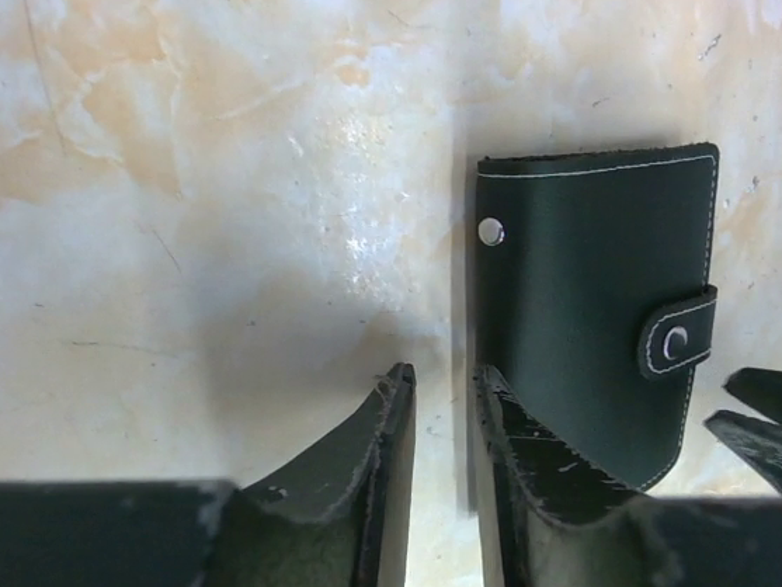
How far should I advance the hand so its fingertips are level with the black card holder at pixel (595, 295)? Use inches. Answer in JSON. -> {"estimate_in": 0.8}
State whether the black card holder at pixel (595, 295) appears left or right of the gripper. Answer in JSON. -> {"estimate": "right"}
